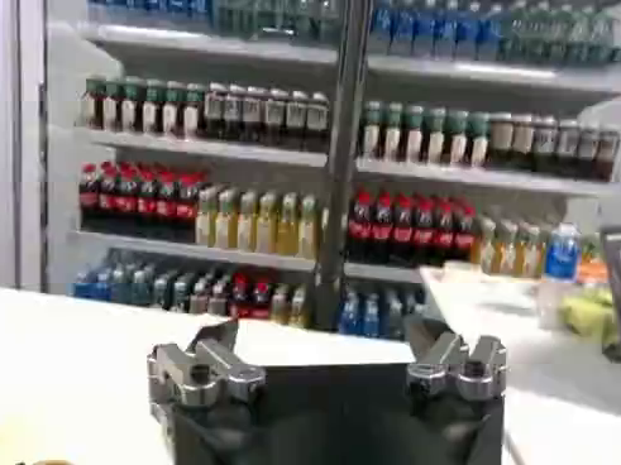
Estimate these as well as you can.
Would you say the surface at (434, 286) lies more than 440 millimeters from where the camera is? yes
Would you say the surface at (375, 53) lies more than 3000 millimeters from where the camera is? no
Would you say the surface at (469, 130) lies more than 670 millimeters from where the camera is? yes
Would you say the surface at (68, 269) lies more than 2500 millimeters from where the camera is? no
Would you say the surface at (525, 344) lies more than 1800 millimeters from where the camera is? no
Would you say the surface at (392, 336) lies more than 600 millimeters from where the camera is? yes
